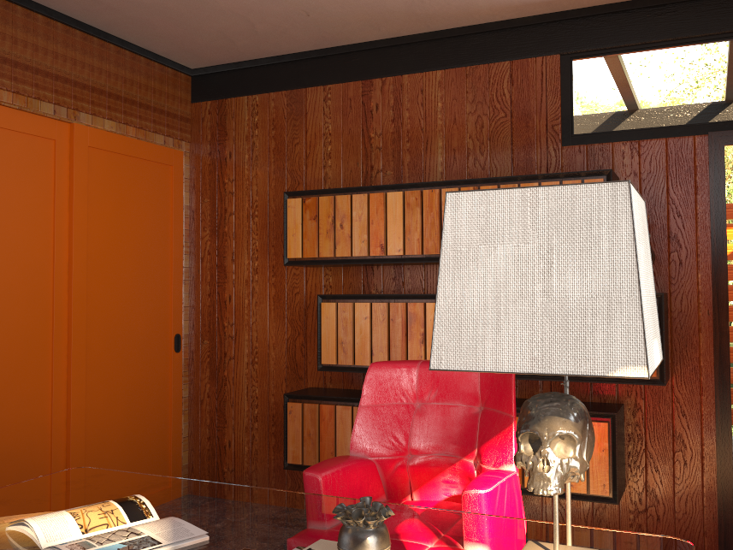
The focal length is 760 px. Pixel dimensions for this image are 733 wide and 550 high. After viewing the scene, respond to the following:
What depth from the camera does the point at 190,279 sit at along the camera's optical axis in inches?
180

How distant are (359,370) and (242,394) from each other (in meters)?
0.96

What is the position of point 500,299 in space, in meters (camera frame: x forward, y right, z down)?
(1.12, 0.20, 0.04)

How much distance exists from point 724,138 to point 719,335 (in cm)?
88

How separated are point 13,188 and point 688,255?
3.10 meters

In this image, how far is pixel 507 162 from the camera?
379 centimetres

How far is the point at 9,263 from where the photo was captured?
3.46 metres

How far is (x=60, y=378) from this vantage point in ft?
12.2

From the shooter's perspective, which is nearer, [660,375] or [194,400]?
[660,375]

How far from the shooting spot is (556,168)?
3695 millimetres

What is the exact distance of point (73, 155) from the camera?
377 cm

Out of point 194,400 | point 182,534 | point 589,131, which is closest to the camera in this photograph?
point 182,534

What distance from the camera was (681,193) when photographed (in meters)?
3.46

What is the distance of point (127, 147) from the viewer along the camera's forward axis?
4.11m

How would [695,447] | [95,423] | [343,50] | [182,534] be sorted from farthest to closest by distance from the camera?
1. [343,50]
2. [95,423]
3. [695,447]
4. [182,534]

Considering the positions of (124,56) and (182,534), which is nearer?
(182,534)

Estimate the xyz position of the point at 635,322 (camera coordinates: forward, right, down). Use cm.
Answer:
(104, 37, 7)

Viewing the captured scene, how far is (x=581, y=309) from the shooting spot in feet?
3.53

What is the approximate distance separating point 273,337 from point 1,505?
232cm

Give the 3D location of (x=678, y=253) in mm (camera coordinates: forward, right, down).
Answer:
(3462, 1422, -98)

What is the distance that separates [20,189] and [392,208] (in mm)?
1750

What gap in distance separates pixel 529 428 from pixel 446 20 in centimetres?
300

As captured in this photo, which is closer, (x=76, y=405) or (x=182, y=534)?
(x=182, y=534)
